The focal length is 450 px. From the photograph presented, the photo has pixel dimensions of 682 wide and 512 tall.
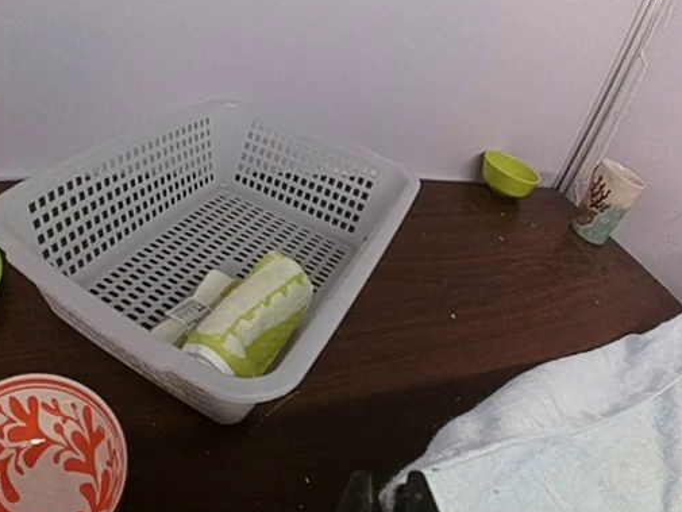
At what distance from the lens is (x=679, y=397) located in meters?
0.439

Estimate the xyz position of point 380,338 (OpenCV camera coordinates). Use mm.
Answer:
(36, 78, 422)

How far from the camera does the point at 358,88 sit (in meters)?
0.614

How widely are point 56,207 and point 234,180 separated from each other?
24.6 centimetres

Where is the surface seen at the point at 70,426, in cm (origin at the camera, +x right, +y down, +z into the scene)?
(-17.5, 10.7, 24.4)

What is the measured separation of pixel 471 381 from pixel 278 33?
46.0 centimetres

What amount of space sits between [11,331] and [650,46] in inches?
43.39

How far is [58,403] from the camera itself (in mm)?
240

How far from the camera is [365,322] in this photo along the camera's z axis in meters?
0.437

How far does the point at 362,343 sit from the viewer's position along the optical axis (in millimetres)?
411

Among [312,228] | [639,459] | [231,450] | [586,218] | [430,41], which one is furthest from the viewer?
[586,218]

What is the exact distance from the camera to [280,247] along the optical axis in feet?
1.579

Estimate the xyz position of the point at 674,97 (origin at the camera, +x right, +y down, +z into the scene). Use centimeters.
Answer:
(64.3, -31.3, 68.2)

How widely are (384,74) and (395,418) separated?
470 millimetres

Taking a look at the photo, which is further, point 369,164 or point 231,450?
point 369,164

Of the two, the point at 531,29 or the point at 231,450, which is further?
the point at 531,29

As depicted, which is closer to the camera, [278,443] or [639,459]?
[278,443]

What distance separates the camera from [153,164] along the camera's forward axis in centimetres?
43.0

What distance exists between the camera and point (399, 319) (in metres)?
0.450

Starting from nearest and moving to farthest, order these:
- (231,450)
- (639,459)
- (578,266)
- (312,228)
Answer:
(231,450), (639,459), (312,228), (578,266)

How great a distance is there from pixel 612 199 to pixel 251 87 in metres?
0.602

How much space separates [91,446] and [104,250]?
20.4 centimetres

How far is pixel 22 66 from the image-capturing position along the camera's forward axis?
41.0 cm
